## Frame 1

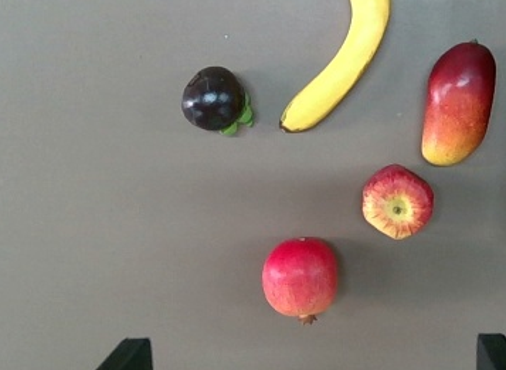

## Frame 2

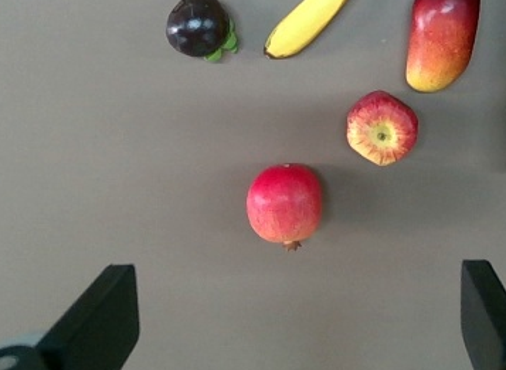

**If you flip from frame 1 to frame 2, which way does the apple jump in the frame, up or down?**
up

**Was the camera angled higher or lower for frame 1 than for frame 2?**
higher

